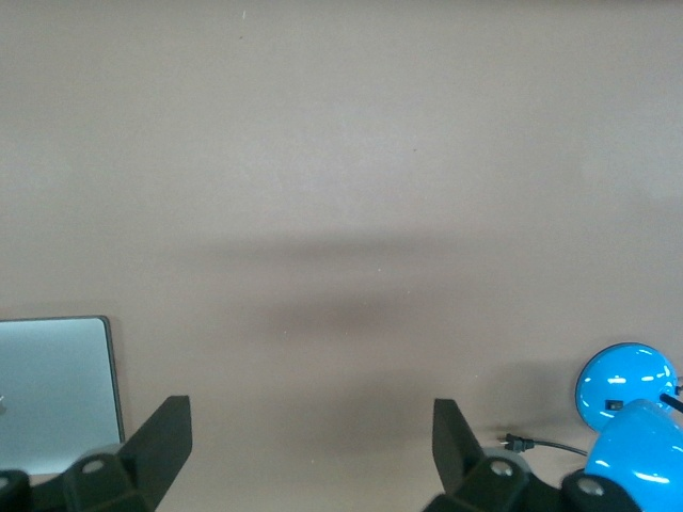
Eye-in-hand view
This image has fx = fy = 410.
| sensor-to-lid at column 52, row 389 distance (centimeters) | 53.3 |
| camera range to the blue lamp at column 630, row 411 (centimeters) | 36.4 |
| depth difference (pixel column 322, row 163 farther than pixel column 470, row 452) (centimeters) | 40.6 |
